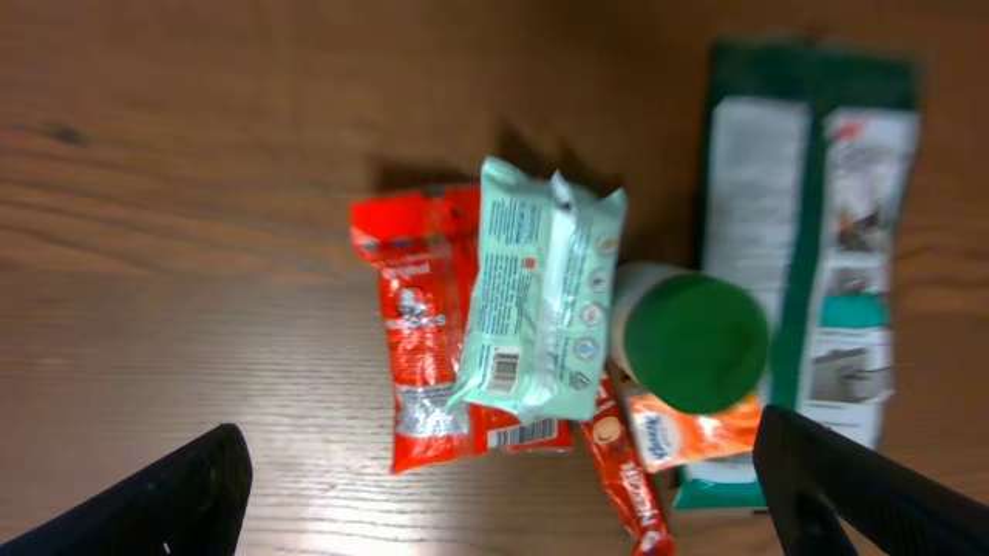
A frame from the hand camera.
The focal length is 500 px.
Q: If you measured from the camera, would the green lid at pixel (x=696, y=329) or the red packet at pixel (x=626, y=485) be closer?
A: That's the green lid.
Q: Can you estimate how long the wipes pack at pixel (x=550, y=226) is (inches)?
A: 5.1 in.
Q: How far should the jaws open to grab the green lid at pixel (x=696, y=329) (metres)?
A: 0.067 m or so.
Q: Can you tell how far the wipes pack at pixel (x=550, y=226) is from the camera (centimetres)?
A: Roughly 25.9 cm from the viewpoint.
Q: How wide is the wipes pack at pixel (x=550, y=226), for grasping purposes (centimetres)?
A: I'd say 7.1 cm.
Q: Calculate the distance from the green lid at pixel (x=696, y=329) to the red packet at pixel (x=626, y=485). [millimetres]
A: Roughly 143 mm in a straight line.
